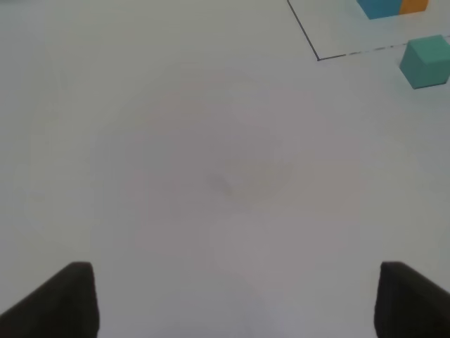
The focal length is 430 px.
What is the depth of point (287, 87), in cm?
50.4
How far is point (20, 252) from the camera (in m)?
0.380
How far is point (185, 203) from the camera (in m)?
0.408
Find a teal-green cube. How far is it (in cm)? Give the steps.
Location: (425, 63)
Opposite edges: (421, 38), (430, 85)
Size in the image = sqrt((430 - 421)^2 + (85 - 38)^2) = 48 px
True size ≈ 5.5 cm
Depth = focal length * true size / size in the image = 430 * 5.5 / 48 = 49.3 cm
